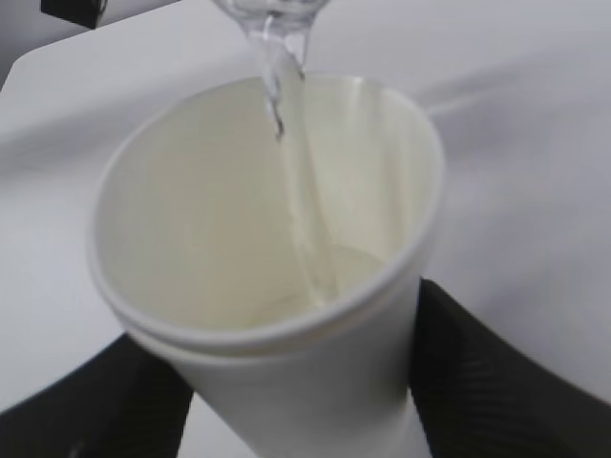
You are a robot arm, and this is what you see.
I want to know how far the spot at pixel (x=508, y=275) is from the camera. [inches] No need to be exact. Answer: 9
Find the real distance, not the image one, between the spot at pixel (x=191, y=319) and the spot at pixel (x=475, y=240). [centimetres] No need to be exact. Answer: 17
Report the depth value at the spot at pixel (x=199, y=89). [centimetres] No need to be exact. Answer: 43
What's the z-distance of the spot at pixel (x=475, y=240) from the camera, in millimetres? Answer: 239
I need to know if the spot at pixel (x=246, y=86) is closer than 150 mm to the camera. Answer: Yes
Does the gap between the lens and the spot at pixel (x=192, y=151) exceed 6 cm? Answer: Yes
